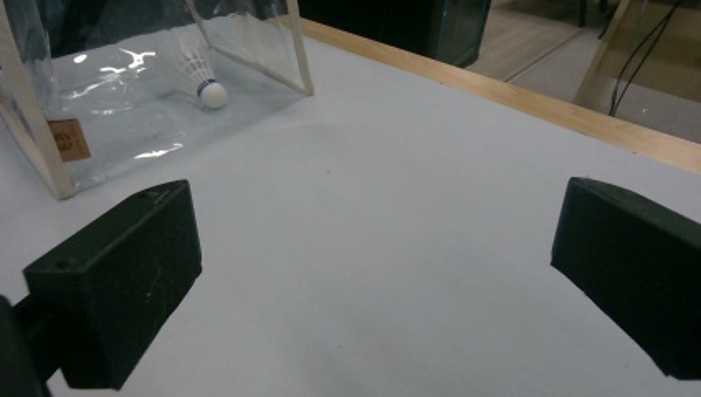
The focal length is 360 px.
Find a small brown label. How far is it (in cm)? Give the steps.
Location: (66, 129)
Edge pixels: (63, 121), (77, 160)
Apparent span = sqrt((77 - 63)^2 + (160 - 121)^2) = 41 px
Physical span: about 2.9 cm
Distance = focal length * physical span / apparent span = 360 * 2.9 / 41 = 25.5 cm
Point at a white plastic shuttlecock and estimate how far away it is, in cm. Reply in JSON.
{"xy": [184, 62], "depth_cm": 35.6}
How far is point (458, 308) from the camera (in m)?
0.208
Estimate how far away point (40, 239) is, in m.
0.242
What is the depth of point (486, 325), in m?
0.200
